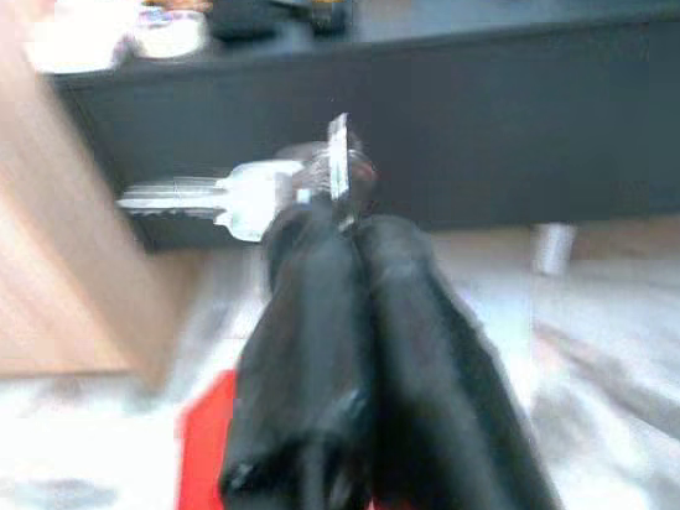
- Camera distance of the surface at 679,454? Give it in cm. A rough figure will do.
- 81 centimetres.
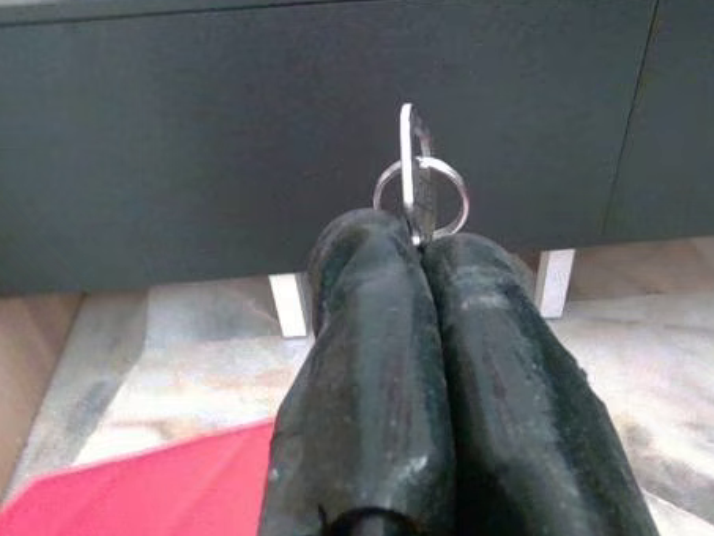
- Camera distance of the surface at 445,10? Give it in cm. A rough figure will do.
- 60 centimetres.
